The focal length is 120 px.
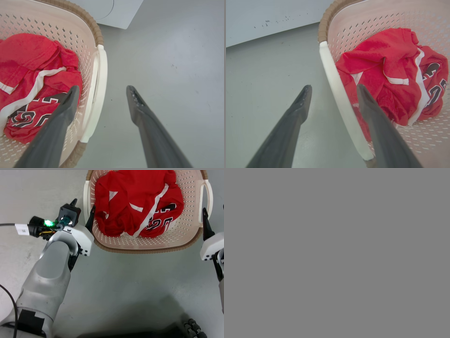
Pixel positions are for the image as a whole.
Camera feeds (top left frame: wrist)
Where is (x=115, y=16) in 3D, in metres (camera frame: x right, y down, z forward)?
(0.009, -0.165, 0.288)

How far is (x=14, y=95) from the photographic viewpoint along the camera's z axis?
0.202 m

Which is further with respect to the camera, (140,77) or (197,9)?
(197,9)

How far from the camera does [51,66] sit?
23.5 cm

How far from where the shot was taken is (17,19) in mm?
195

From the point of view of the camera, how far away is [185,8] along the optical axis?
471 mm

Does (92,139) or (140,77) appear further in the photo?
(140,77)

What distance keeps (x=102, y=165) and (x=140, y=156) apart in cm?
9.5

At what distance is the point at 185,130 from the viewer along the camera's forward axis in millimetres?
347

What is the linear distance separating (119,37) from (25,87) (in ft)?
0.928

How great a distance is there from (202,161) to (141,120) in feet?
1.282

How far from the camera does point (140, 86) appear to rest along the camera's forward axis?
34.5 centimetres

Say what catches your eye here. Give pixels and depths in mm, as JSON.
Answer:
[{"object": "washing machine", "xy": [110, 8], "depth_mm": 266}]

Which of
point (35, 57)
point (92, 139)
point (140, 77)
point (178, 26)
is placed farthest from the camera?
point (178, 26)

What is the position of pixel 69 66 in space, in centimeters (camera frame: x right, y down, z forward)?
(-9.4, -4.0, 25.8)

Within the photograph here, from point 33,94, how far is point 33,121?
50 mm

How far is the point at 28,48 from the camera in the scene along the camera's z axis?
20.9cm

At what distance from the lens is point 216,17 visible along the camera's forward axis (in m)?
0.505
